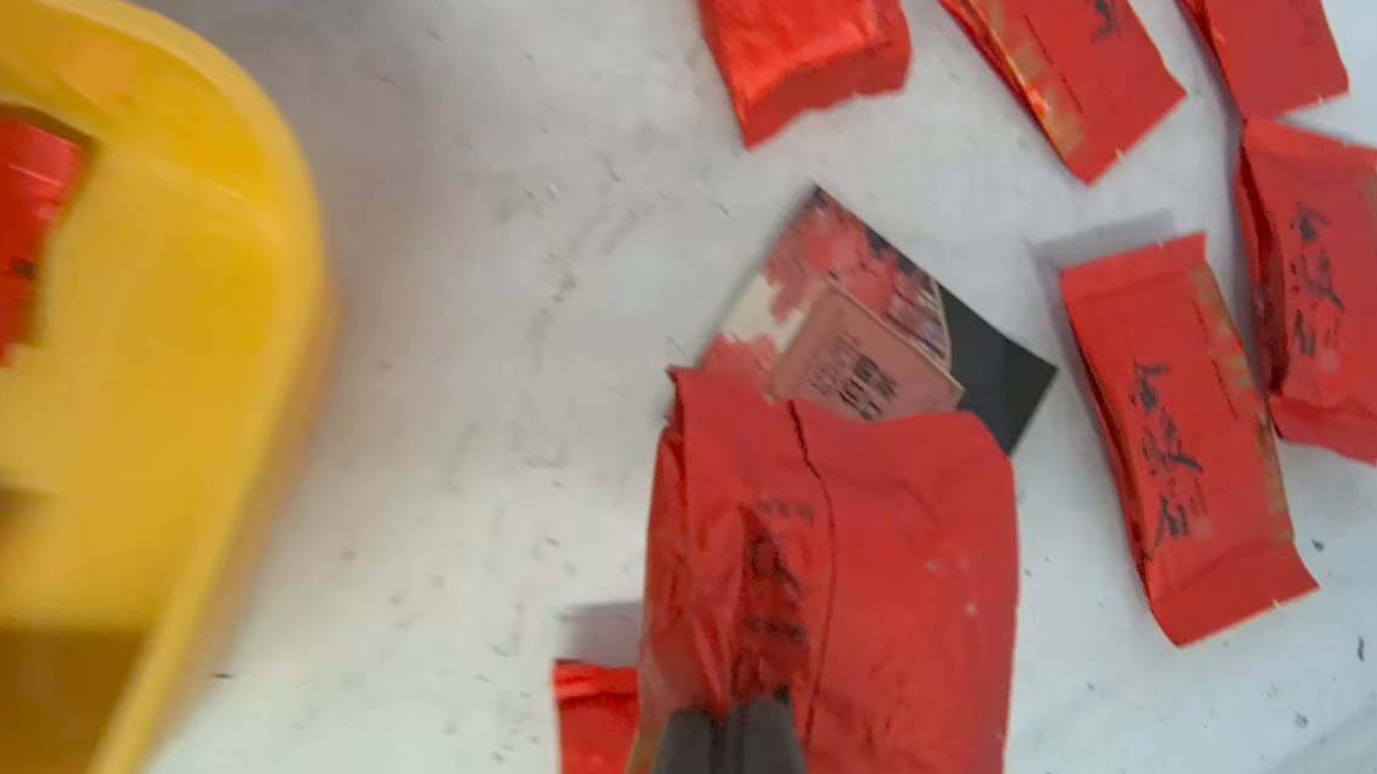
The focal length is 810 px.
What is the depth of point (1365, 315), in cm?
25.4
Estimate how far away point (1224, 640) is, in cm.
24.5
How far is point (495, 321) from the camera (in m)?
0.219
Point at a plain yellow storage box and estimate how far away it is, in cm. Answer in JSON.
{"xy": [112, 449], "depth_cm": 19.1}
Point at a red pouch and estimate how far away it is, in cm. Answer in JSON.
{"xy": [1183, 414], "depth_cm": 24.1}
